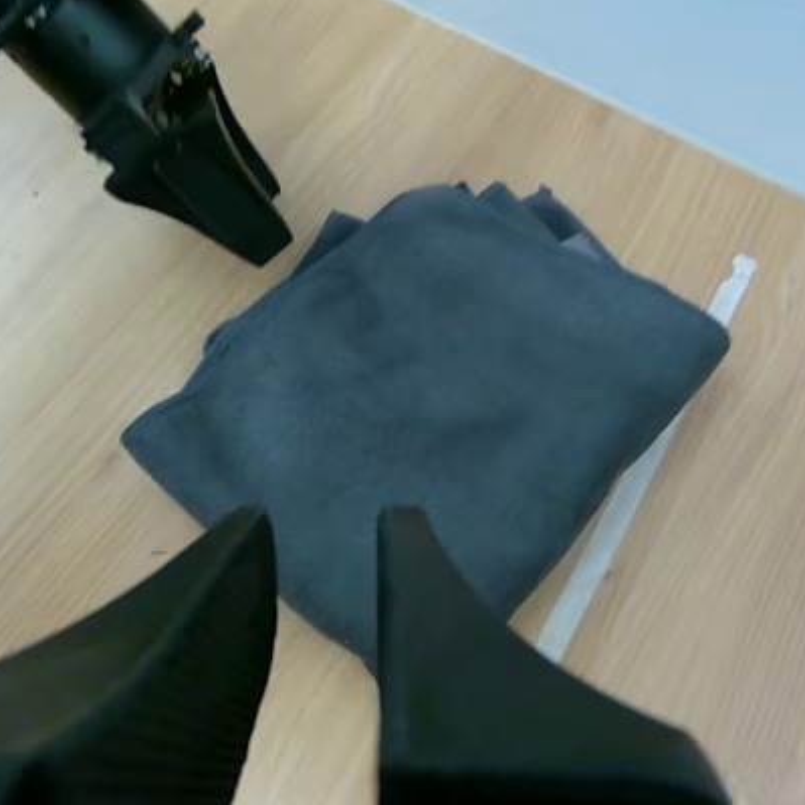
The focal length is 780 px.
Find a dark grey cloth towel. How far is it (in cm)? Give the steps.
Position in the image: (465, 370)
Edge pixels: (292, 276), (578, 531)
Size in pixels = √((578 − 292)² + (531 − 276)²) = 383 px
True size ≈ 17.0 cm
Depth = focal length × true size ÷ size in pixels = 780 × 17.0 ÷ 383 = 34.6 cm
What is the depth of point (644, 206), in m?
0.430
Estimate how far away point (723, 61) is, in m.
0.401
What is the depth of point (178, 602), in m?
0.082
